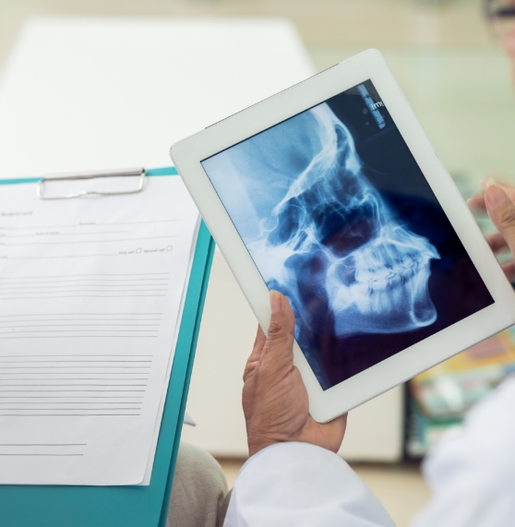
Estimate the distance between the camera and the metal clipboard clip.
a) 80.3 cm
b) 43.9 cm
a
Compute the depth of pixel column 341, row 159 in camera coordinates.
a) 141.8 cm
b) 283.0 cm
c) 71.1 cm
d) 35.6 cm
c
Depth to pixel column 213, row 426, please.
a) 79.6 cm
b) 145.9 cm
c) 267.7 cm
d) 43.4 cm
a
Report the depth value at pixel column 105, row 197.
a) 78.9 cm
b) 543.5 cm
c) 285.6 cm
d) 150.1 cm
a
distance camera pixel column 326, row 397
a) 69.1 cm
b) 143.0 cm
a
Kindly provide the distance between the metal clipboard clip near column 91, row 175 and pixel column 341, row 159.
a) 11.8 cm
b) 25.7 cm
b
